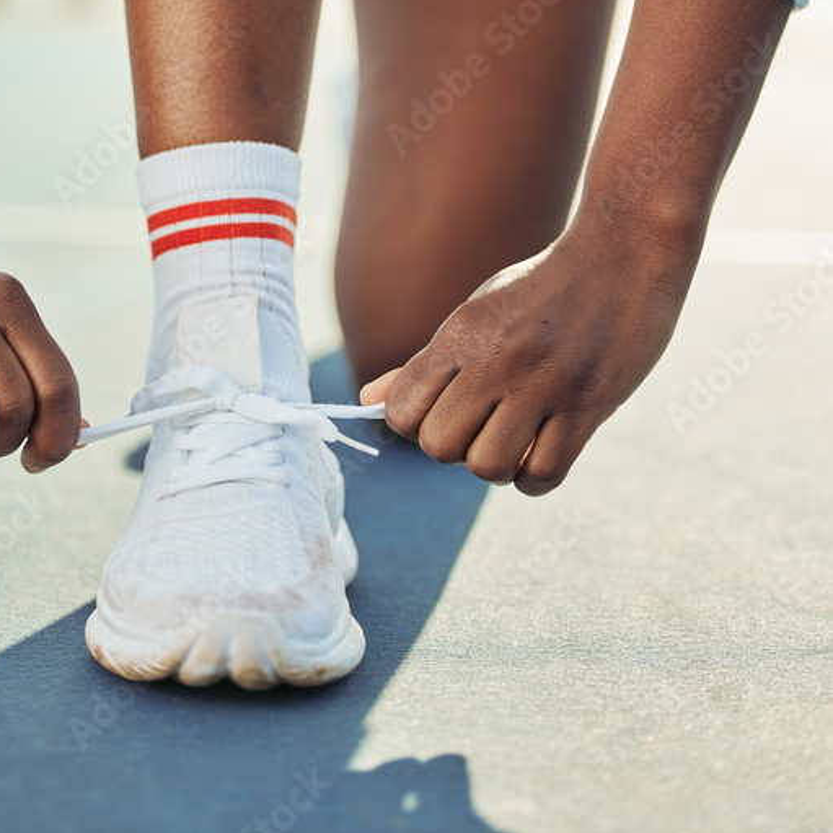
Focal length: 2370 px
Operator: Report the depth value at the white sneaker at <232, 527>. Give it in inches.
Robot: 36.2
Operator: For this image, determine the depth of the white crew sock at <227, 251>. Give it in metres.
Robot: 0.984
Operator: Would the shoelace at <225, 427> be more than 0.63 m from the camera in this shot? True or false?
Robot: true
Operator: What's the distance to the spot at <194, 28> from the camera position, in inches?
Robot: 38.5
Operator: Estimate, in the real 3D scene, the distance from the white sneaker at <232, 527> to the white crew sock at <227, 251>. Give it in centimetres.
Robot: 12.2
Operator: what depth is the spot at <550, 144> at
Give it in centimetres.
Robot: 147.0
